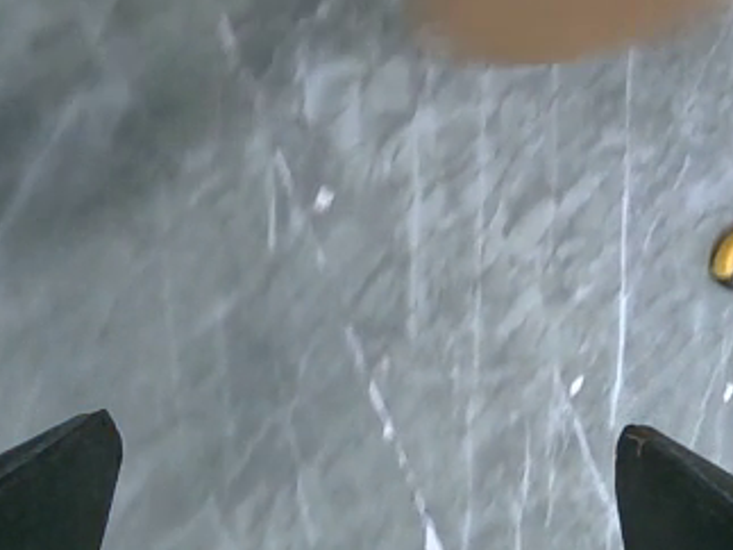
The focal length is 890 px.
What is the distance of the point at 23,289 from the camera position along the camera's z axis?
0.236m

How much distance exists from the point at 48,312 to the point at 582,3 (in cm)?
15.7

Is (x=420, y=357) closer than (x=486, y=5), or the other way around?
(x=486, y=5)

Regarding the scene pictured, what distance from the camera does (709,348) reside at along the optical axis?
404 mm

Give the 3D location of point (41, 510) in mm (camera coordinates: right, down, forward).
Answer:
(-43, 32, 118)

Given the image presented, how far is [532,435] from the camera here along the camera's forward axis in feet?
1.145

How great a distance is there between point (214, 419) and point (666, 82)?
0.225 m

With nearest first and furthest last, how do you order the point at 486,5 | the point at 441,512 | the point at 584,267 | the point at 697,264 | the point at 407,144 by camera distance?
the point at 486,5 < the point at 407,144 < the point at 441,512 < the point at 584,267 < the point at 697,264

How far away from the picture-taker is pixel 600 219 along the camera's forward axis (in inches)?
13.83

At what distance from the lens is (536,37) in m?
0.177

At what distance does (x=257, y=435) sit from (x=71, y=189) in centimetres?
9.5

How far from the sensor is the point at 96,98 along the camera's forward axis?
0.240m

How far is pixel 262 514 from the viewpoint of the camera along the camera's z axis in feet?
0.940

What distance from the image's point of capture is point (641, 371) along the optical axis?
0.379 metres

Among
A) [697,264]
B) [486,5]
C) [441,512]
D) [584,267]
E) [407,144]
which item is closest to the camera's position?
[486,5]

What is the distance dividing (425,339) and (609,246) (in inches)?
3.75

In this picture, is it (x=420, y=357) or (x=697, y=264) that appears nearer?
(x=420, y=357)

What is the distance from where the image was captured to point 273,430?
28.4cm

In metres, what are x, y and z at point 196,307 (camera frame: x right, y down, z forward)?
(-0.050, 0.010, 0.264)

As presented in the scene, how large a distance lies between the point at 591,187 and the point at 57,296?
0.203 m

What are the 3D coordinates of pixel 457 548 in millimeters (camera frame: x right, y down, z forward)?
(35, 106, 337)

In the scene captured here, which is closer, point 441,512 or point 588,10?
point 588,10

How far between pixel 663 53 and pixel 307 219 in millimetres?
173
